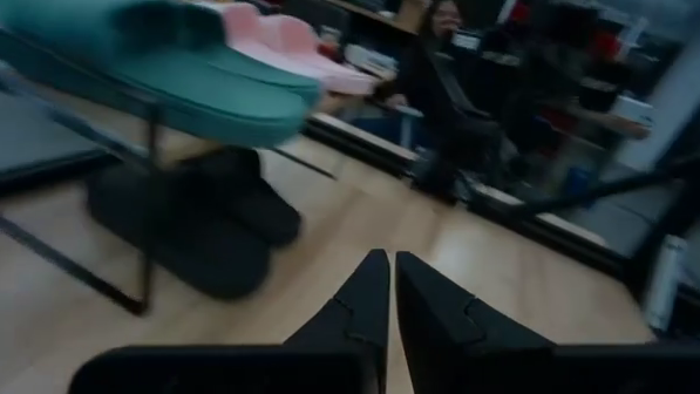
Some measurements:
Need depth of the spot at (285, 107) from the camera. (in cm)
29.7
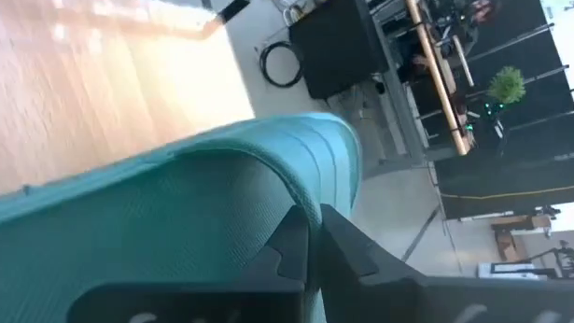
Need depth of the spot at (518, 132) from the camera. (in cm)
344.9
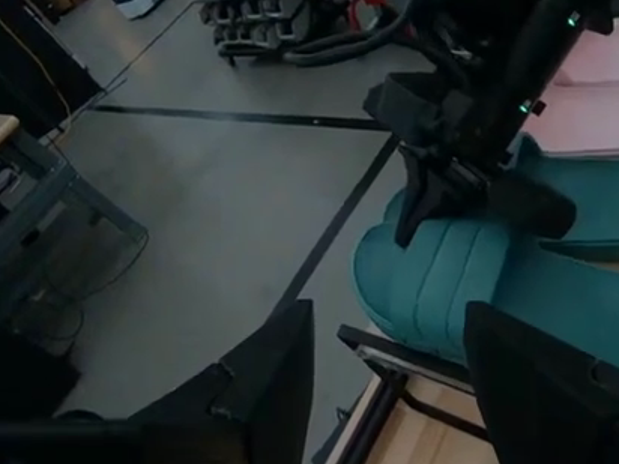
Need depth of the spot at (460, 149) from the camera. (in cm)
30.6
